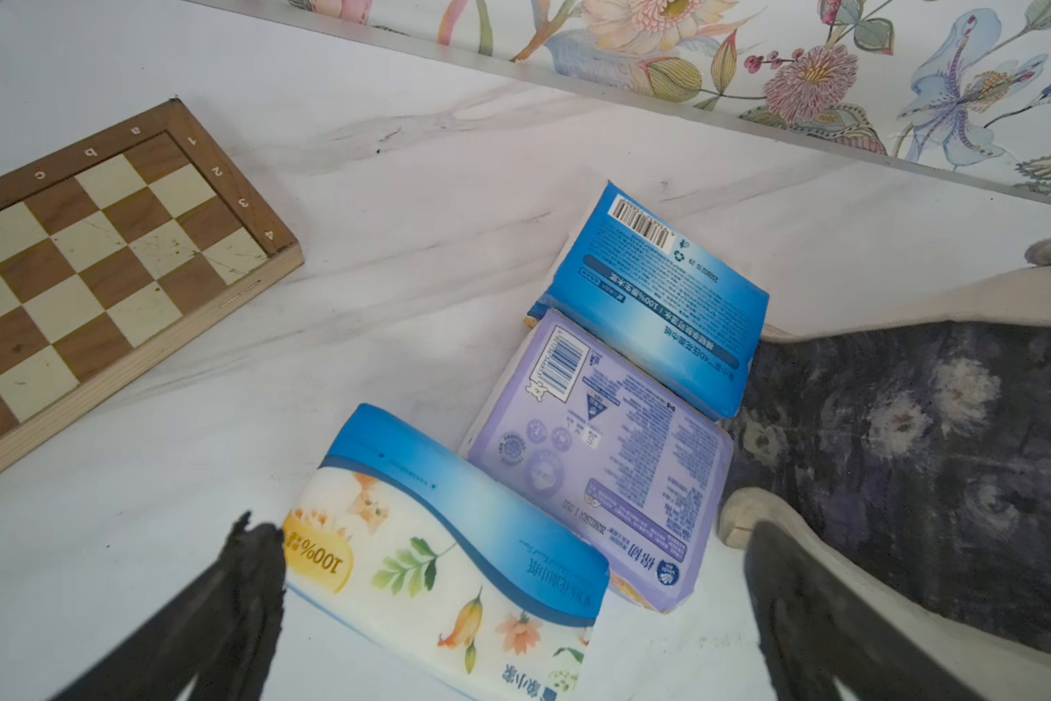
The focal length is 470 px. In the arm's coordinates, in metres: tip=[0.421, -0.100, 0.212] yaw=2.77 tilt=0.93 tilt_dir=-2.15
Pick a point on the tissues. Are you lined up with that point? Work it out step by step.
Tissues: pixel (448, 559)
Going straight down, the gripper lands at: (447, 535)
Gap right in the picture: about 0.002 m
Gap up in the picture: about -0.008 m
Picture right, in the arm's axes = (cos(yaw), sin(yaw)) = (cos(2.77), sin(2.77)) = (-0.932, 0.363)
Picture up, in the arm's axes = (-sin(yaw), cos(yaw)) = (-0.363, -0.932)
Move = gap right * picture right + gap up * picture up = 0.002 * (-0.932, 0.363) + (-0.008) * (-0.363, -0.932) = (0.001, 0.008) m
New position = tip + move = (0.421, -0.100) + (0.001, 0.008) = (0.422, -0.092) m
Distance to move = sqrt(0.001^2 + 0.008^2) = 0.008 m
Lined up (within 0.02 m)? 0.008 < 0.02, so yes
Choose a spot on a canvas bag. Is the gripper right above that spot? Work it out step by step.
Canvas bag: pixel (980, 458)
Going straight down, the gripper lands at: (447, 535)
Gap right in the picture: about 0.233 m
Gap up in the picture: about 0.027 m
Picture right, in the arm's axes = (cos(yaw), sin(yaw)) = (cos(2.77), sin(2.77)) = (-0.932, 0.363)
Picture up, in the arm's axes = (-sin(yaw), cos(yaw)) = (-0.363, -0.932)
Move = gap right * picture right + gap up * picture up = 0.233 * (-0.932, 0.363) + 0.027 * (-0.363, -0.932) = (-0.227, 0.059) m
New position = tip + move = (0.421, -0.100) + (-0.227, 0.059) = (0.194, -0.041) m
Distance to move = sqrt((-0.227)^2 + 0.059^2) = 0.235 m
Lined up (within 0.02 m)? 0.235 >= 0.02, so no
